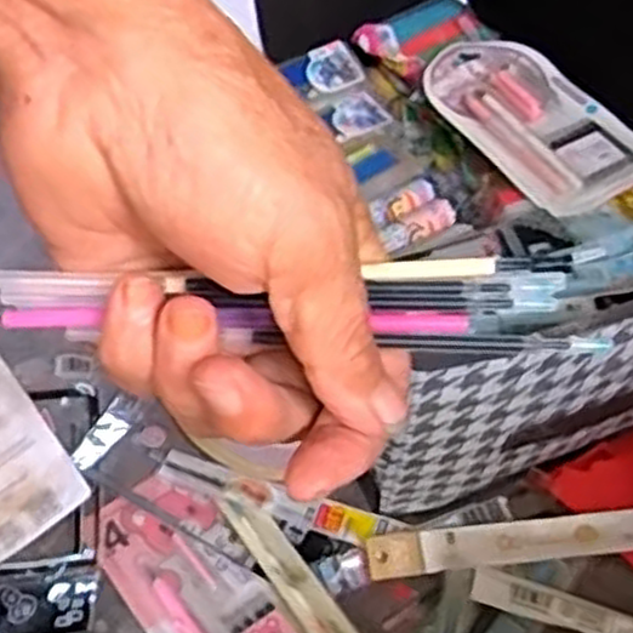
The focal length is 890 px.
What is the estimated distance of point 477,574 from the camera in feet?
1.776

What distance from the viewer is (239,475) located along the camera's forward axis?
1.890 feet

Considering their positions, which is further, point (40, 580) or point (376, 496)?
point (376, 496)

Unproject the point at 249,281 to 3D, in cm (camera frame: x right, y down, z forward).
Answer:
(-1.4, -0.7, 18.9)

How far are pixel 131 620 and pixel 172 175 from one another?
1.336 ft

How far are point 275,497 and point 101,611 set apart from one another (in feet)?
0.422

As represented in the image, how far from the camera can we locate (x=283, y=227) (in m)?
0.180

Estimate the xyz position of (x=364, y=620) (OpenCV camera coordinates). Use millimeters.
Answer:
(29, 184, 533)

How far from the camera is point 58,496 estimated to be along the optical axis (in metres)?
0.544

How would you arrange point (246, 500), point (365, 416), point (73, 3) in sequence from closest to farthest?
point (73, 3) → point (365, 416) → point (246, 500)

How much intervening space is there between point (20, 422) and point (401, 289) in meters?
0.423

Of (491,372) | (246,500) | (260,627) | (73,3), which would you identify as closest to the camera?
(73,3)

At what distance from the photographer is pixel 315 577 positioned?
1.770ft

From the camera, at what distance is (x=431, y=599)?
21.02 inches

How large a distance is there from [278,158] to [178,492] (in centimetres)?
42.1

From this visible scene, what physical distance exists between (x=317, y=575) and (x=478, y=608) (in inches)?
3.84

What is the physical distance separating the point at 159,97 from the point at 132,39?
12 mm

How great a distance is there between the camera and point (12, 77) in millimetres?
187

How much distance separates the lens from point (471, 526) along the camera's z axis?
1.829ft

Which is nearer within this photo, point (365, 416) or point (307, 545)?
point (365, 416)

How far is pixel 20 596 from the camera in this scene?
0.518 meters

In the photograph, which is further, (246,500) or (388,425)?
(246,500)

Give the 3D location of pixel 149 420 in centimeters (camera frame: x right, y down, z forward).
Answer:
(-11.2, 7.0, 59.4)
